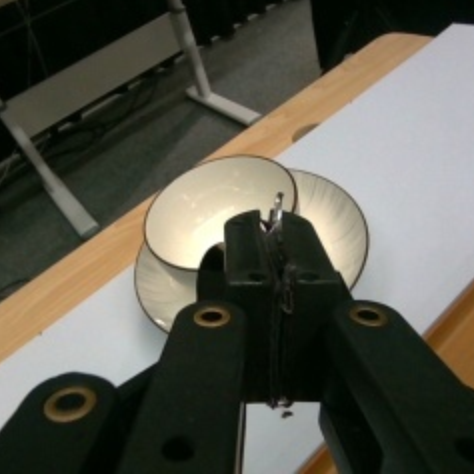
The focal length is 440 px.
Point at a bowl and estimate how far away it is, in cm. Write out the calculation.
Pixel: (231, 187)
Opposite edges: (148, 246), (280, 166)
Apparent size = sqrt((280 - 148)^2 + (246 - 166)^2) = 154 px
Actual size: about 11.5 cm
Depth = focal length * actual size / apparent size = 440 * 11.5 / 154 = 32.9 cm
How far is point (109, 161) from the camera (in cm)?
183.7
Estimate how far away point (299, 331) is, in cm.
8.2
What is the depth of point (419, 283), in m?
0.31
